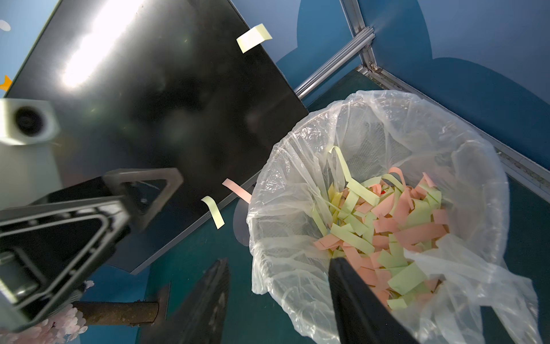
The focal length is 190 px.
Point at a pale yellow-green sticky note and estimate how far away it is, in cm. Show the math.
Pixel: (256, 35)
Edge pixels: (238, 45), (267, 30)
Size in pixels = sqrt((267 - 238)**2 + (45 - 30)**2) = 33 px
True size ~ 4.5 cm
Distance from the camera = focal length * true size / size in pixels = 190 * 4.5 / 33 = 25.9 cm
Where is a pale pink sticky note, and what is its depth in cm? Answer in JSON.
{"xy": [230, 184], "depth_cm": 41.1}
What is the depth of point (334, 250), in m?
0.346
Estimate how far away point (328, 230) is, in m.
0.368
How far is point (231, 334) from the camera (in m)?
0.491
